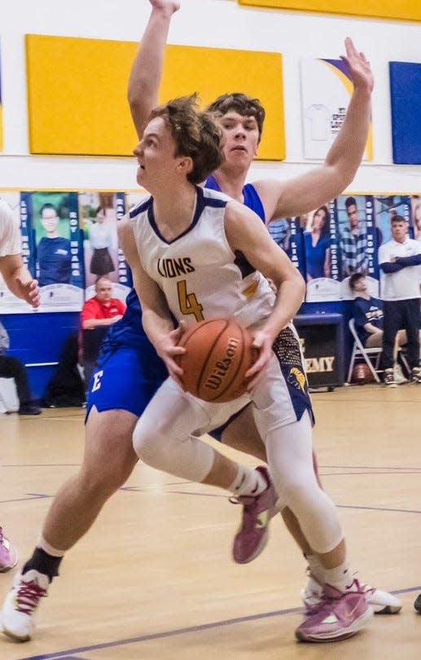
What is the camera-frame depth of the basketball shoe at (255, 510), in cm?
346.7
